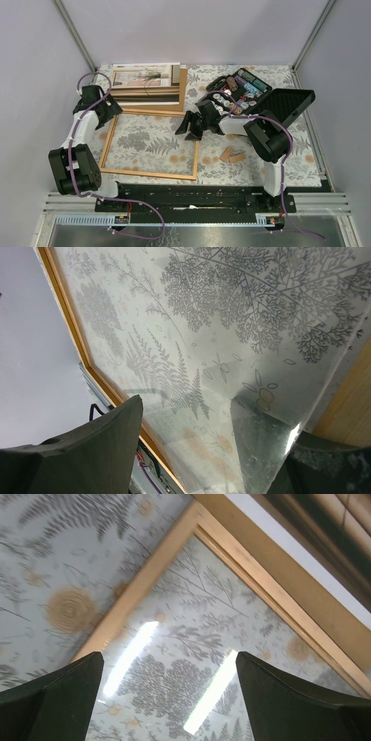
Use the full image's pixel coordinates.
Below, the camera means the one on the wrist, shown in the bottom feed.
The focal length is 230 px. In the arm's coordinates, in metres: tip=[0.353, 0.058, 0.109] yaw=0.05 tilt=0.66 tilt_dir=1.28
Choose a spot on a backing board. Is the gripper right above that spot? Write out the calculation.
Backing board: at (316, 604)
Spot straight below the gripper: (148, 619)
Error right in the picture: about 0.205 m
Error up in the picture: about 0.011 m
Picture right, in the arm's axes = (cos(yaw), sin(yaw)) = (cos(0.05), sin(0.05)) = (0.999, 0.050)
Picture up, in the arm's axes = (-sin(yaw), cos(yaw)) = (-0.050, 0.999)
Move = error right * picture right + error up * picture up = 0.205 * (0.999, 0.050) + 0.011 * (-0.050, 0.999) = (0.204, 0.021) m
New position = tip + move = (0.353, 0.058) + (0.204, 0.021) = (0.557, 0.079) m
Distance to move = sqrt(0.204^2 + 0.021^2) = 0.205 m
Lined up (within 0.02 m)? 0.205 >= 0.02, so no
